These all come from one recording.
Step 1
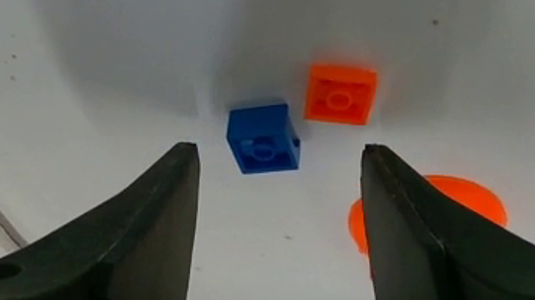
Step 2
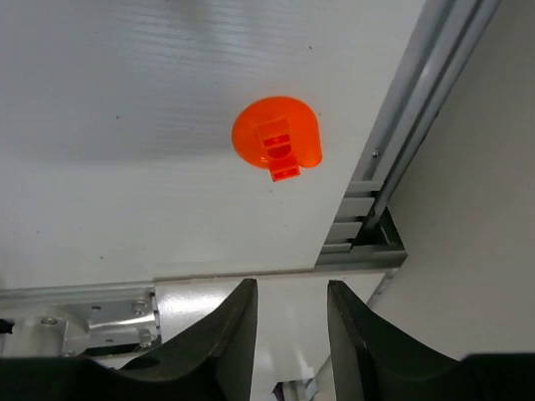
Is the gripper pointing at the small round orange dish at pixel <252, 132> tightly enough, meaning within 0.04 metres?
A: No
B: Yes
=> B
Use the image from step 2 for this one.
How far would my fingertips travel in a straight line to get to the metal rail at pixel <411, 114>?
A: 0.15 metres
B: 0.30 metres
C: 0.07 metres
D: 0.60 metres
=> A
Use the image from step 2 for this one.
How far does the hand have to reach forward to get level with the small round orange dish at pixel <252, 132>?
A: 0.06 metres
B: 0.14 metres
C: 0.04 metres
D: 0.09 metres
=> D
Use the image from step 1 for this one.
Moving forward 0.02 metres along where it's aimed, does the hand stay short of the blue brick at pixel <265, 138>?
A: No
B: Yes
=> A
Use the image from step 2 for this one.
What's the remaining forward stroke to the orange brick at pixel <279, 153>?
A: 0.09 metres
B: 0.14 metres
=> A
